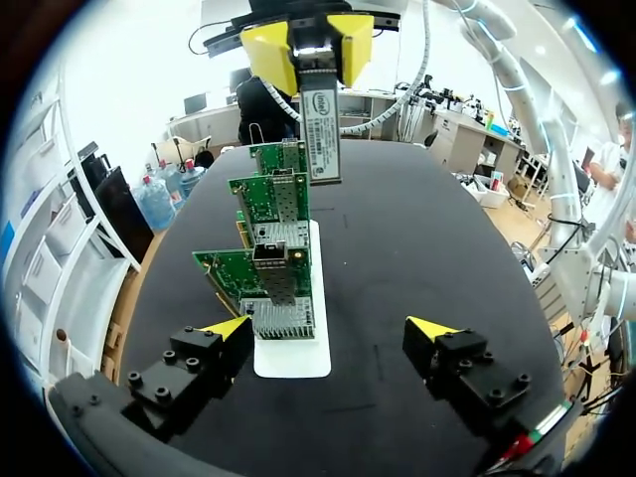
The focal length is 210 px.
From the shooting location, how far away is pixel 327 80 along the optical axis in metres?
0.056

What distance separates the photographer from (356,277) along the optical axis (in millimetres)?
270

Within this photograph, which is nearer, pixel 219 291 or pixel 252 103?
pixel 219 291

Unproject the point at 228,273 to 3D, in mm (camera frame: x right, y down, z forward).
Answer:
(-58, 18, 111)

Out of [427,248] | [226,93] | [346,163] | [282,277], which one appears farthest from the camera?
[226,93]

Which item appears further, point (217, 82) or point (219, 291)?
point (217, 82)

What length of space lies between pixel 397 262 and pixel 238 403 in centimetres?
27.2

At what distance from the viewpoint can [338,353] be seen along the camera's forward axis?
201 millimetres

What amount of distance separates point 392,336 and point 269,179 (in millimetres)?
205

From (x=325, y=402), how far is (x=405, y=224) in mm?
299

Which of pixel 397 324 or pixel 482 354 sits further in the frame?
pixel 397 324

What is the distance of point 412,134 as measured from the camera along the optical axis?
204.1 cm

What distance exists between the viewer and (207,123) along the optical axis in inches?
93.32

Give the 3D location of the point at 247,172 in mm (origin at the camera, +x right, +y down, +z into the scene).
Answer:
(-197, -174, 469)

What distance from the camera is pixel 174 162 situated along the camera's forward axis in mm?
1515

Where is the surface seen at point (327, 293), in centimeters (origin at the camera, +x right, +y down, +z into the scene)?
(-0.1, 6.2, 25.3)

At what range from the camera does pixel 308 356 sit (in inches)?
7.65

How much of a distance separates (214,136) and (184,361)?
3.447m

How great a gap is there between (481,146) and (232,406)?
234.9cm

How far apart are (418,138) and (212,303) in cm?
247.3

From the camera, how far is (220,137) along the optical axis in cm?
258.7

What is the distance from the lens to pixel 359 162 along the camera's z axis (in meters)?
0.505

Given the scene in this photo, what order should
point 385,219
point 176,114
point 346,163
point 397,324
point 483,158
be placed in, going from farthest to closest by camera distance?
point 176,114 → point 483,158 → point 346,163 → point 385,219 → point 397,324
